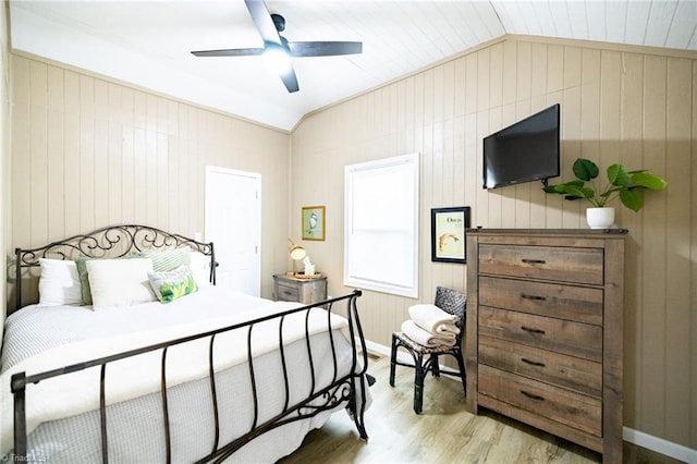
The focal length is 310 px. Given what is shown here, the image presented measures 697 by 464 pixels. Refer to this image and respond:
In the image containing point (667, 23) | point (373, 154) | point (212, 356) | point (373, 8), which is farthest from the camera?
point (373, 154)

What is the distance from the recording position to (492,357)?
2131mm

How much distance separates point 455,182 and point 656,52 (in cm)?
144

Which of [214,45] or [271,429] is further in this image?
[214,45]

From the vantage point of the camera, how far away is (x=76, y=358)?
131cm

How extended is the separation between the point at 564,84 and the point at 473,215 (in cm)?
114

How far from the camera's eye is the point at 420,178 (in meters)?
3.03

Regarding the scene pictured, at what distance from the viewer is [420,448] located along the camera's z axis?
1893 millimetres

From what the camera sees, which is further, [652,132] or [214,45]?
[214,45]

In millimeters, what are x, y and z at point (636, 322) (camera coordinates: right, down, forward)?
(1844, 582, 1956)

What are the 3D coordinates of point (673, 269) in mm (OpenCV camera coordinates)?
(1973, 228, 1854)

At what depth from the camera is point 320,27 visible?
2418mm

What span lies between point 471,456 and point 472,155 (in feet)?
7.27

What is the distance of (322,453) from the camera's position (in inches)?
72.1

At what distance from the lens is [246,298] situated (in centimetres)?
253

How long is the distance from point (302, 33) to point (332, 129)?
55.8 inches

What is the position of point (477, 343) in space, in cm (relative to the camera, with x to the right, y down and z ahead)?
(93, 80, 220)

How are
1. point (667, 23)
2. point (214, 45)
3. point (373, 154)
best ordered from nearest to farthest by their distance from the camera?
point (667, 23), point (214, 45), point (373, 154)

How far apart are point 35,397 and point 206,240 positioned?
265cm

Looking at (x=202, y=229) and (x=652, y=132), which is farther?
(x=202, y=229)

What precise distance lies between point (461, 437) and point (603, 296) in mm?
1230

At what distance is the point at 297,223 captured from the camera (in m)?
4.31

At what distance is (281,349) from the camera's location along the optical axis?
1.60m
